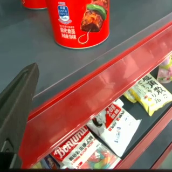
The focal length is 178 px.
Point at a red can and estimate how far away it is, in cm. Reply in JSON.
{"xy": [78, 7], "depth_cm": 16.3}
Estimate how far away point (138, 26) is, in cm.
22.4
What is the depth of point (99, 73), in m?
0.173
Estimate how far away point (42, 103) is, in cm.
14.4
